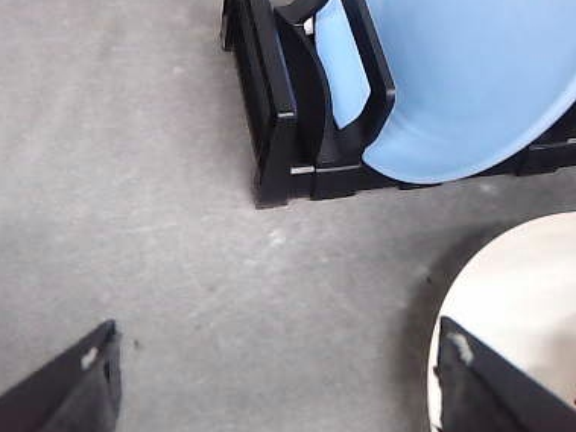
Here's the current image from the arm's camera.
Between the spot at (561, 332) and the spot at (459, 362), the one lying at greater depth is the spot at (561, 332).
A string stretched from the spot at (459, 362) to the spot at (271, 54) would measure 223 mm.
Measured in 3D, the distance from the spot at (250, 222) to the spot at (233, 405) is 92 mm.
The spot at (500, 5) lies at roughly 312 mm from the camera.
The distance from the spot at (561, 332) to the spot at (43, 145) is 281 mm.
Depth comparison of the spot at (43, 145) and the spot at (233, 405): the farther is the spot at (43, 145).
